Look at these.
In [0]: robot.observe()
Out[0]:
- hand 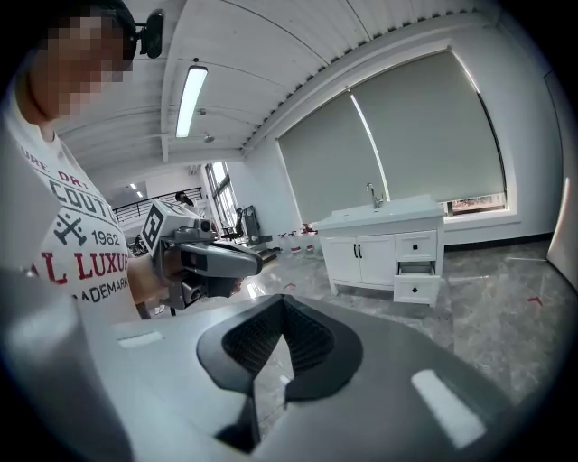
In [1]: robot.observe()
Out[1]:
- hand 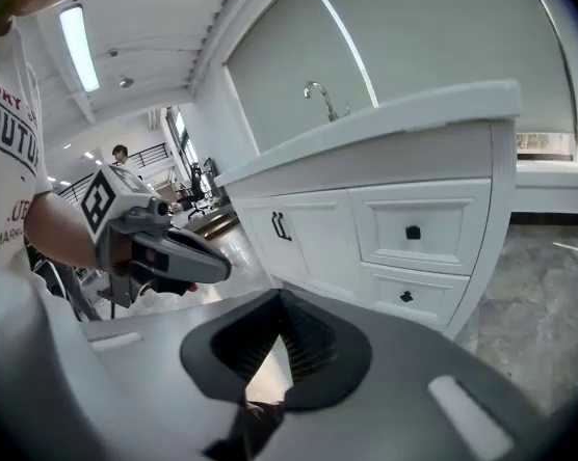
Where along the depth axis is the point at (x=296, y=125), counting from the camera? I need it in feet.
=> About 5.3 feet.
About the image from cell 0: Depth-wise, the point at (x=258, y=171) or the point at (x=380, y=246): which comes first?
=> The point at (x=380, y=246).
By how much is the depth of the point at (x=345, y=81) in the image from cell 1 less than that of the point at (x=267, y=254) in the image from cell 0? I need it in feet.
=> 7.4 feet.
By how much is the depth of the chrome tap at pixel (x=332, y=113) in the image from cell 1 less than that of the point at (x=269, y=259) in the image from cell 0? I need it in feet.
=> 8.2 feet.
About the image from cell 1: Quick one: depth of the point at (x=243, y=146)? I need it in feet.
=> About 7.1 feet.
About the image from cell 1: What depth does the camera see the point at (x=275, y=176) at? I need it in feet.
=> About 1.6 feet.
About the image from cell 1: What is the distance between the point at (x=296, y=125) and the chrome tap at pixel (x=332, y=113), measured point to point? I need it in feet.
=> About 4.0 feet.
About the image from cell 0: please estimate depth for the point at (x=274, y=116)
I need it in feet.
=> About 7.5 feet.
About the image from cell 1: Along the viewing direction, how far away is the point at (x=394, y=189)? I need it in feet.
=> About 0.9 feet.
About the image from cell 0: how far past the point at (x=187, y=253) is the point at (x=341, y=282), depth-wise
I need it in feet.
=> About 3.8 feet.
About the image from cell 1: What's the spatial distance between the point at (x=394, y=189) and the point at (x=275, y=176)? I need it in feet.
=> About 1.2 feet.
